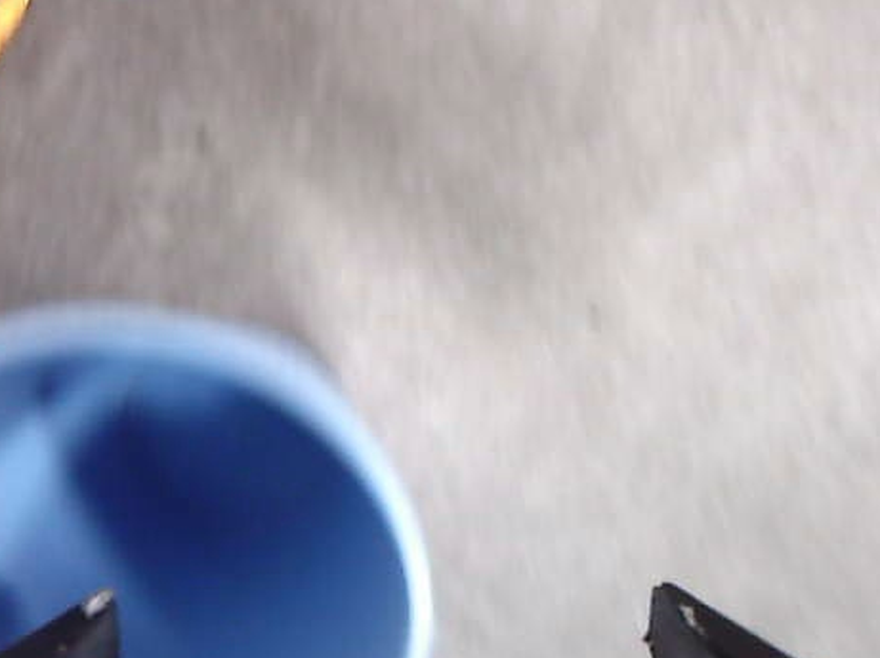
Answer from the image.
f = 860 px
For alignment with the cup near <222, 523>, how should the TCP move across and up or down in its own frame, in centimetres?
left: 4.3 centimetres and down: 3.6 centimetres

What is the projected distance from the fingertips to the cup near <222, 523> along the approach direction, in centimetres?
9.4 centimetres

